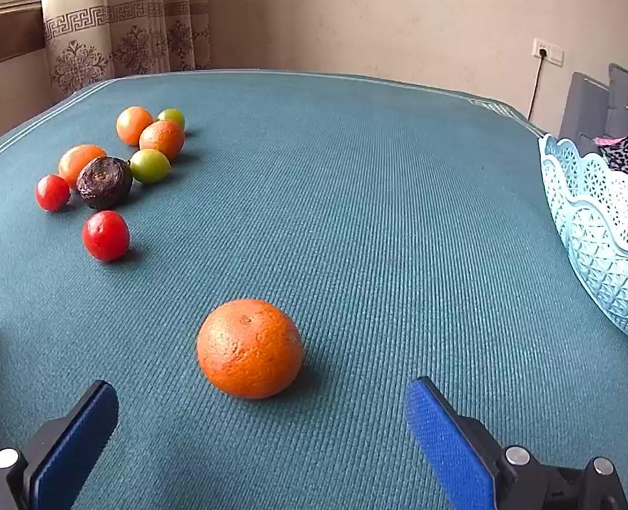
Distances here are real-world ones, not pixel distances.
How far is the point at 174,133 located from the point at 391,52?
140.5cm

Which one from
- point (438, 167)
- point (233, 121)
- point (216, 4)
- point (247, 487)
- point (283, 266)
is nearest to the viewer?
point (247, 487)

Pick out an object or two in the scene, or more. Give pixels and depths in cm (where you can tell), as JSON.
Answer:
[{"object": "light blue lace basket", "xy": [623, 252]}, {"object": "lone mandarin", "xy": [250, 347], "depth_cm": 11.7}, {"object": "teal mat", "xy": [380, 200], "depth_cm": 25.1}]

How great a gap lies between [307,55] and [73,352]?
1550 millimetres

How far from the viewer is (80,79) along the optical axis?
59.8cm

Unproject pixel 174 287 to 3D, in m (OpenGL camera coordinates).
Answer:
(-0.072, -0.016, -0.172)

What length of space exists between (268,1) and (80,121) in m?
1.267

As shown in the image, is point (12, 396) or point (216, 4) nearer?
point (12, 396)

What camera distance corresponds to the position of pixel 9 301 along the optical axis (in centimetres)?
14.7

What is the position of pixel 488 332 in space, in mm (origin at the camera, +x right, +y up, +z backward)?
(91, -38, -164)

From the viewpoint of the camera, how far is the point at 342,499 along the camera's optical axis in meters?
0.103

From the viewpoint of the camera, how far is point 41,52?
53.1 centimetres

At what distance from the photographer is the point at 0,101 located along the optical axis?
0.456 metres

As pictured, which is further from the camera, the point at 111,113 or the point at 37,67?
the point at 37,67

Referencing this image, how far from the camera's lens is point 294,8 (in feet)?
4.100

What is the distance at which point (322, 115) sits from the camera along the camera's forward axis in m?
0.387

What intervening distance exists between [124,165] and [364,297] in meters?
0.190

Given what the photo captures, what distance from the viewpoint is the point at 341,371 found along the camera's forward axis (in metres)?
0.144
